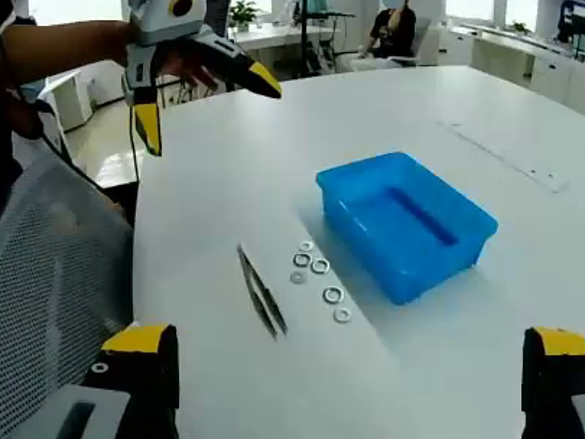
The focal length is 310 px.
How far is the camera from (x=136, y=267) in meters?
0.32

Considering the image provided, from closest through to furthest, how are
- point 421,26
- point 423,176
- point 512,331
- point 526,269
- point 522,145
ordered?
point 512,331 → point 526,269 → point 423,176 → point 522,145 → point 421,26

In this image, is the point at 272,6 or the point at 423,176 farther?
the point at 272,6

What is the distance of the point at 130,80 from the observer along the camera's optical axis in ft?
0.79

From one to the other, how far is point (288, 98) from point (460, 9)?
16.499 feet

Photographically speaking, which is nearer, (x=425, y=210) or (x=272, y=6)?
(x=425, y=210)

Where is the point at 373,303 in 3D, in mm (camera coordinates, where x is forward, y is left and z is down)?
(261, -70, 77)

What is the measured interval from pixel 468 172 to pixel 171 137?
1.869ft

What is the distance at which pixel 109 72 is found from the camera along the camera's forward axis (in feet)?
11.04

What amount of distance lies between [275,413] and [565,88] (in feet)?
9.01

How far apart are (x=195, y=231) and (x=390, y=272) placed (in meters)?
0.23

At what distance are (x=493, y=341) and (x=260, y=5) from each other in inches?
169.78

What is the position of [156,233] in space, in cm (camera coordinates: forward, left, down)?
(36.5, 17.5, 2.0)

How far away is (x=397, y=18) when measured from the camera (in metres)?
1.82

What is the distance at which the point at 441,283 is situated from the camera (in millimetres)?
263

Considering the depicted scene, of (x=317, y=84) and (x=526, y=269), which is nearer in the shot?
(x=526, y=269)

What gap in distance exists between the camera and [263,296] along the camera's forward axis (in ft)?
0.92

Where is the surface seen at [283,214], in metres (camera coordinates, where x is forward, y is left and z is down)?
(0.371, 0.011, -0.006)

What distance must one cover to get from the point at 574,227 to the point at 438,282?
9.45 inches

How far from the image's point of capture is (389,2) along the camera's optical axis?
1.77m

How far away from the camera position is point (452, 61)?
8.843 ft

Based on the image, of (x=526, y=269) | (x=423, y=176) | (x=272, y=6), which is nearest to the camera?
(x=526, y=269)

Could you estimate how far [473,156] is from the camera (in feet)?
1.44
